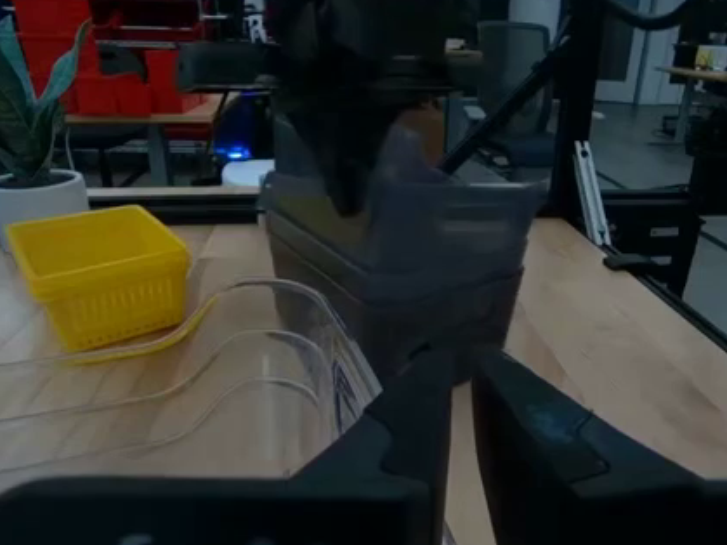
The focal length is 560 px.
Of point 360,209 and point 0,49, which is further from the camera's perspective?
point 0,49

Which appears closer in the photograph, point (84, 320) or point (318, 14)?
point (318, 14)

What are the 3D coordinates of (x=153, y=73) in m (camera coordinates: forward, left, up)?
(2.134, 0.760, 0.726)

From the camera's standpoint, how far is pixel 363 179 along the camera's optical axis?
336 mm

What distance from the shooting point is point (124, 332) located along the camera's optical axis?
1.566ft

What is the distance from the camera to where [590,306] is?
1.739 feet

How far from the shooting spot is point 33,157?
0.654 meters

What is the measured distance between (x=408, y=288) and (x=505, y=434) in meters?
0.280

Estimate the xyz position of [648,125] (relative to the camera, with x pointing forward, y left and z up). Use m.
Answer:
(4.785, -2.539, 1.312)

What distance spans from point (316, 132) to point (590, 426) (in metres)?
0.284

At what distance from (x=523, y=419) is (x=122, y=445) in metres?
0.348

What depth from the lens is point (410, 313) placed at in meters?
0.369

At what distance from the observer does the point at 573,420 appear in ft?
0.232

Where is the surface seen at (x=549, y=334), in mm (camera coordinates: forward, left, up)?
(484, -165, -55)

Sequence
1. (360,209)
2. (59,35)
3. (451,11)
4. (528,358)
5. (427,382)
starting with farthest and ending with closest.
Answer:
(59,35)
(528,358)
(360,209)
(451,11)
(427,382)

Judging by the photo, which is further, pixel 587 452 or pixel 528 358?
pixel 528 358

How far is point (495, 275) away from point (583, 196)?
419 millimetres

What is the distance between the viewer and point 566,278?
0.593 m

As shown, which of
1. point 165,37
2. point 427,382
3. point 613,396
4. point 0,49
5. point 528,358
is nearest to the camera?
point 427,382

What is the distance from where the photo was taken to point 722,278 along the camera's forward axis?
2.722m

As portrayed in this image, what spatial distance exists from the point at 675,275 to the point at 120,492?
0.925 meters

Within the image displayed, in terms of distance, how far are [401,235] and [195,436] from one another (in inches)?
7.28

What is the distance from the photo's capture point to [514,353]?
45.5cm
